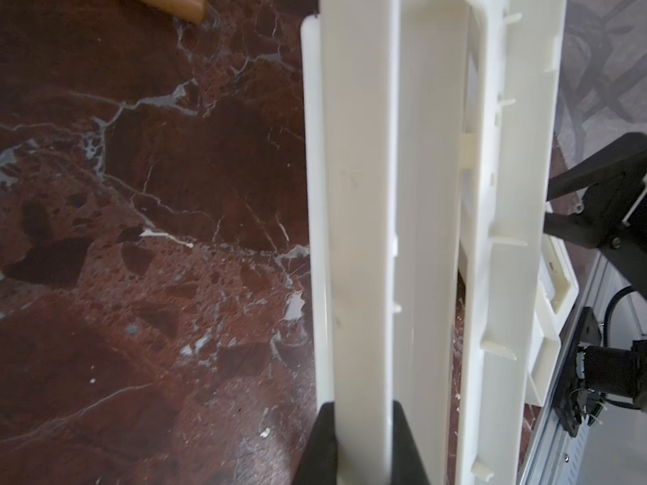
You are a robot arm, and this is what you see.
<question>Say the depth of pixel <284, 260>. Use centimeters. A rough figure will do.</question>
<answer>Looks like 23 centimetres.</answer>
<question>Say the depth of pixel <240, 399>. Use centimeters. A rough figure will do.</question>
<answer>Looks like 20 centimetres.</answer>
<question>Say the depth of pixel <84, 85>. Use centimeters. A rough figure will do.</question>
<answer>Looks like 19 centimetres.</answer>
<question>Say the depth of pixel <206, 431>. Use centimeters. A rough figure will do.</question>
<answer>Looks like 19 centimetres.</answer>
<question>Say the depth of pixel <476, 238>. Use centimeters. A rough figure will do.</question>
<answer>Looks like 11 centimetres.</answer>
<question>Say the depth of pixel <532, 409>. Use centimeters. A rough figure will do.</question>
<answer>Looks like 37 centimetres.</answer>
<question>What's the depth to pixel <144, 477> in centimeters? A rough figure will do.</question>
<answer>It's 18 centimetres away.</answer>
